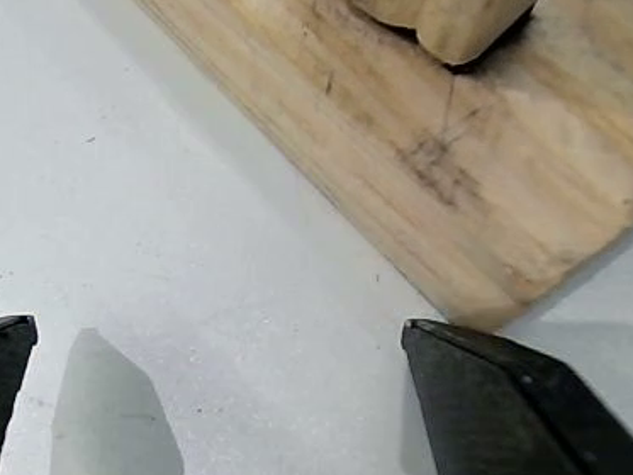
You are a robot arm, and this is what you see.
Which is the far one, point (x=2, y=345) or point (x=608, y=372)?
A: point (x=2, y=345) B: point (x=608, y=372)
B

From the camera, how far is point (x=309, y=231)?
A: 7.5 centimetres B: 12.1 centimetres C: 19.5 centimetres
B

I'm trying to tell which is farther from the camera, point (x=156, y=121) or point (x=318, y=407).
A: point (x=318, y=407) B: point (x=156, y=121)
B

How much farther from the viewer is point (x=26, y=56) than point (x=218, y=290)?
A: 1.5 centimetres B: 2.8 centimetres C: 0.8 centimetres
B

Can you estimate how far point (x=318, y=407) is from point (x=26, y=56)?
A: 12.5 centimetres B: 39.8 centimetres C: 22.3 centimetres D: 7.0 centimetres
A

